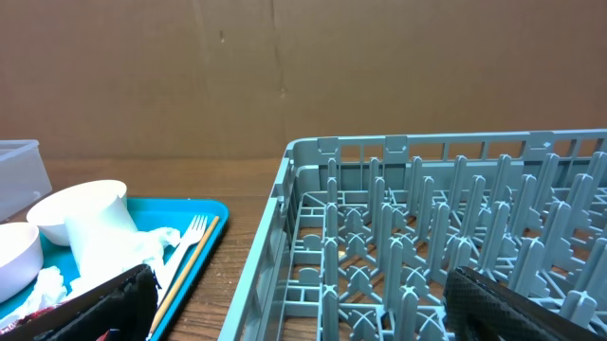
In the direction the gripper is pointing, how far off is the teal tray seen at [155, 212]?
Answer:
roughly 13.0 inches
Do you need to move left to be aligned with the teal tray? Write 1 for yes and 0 for no.
Answer:
1
